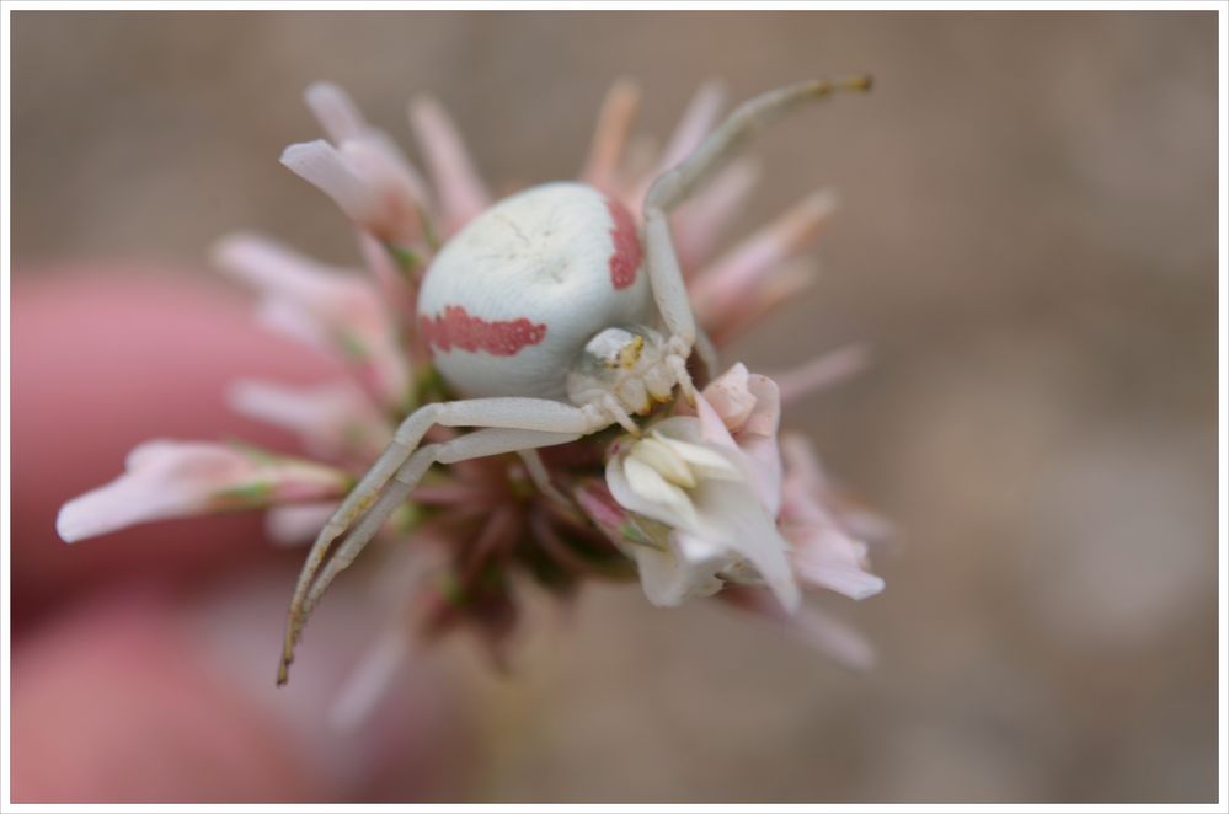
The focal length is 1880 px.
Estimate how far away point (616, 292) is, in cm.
5.2
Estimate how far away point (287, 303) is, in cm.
6.6
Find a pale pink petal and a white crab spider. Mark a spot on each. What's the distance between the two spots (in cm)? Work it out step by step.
Pale pink petal: at (193, 487), depth ≈ 5.9 cm
White crab spider: at (544, 332), depth ≈ 5.1 cm
Gap across the image ≈ 1.2 cm
Depth gap = 5.9 − 5.1 = 0.8 cm
Straight-line distance = √(gap across the image² + depth gap²) = √(1.2² + 0.8²) = 1.4 cm
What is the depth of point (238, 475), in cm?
6.0
